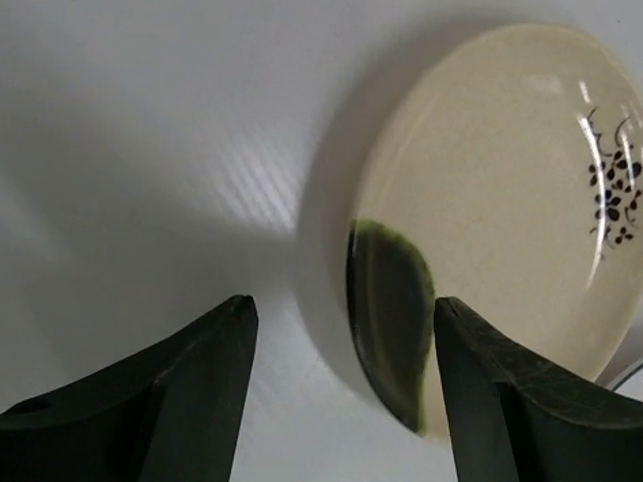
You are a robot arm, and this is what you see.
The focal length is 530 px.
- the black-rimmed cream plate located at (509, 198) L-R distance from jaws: 5.9 cm right
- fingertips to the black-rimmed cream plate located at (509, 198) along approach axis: 5.4 cm
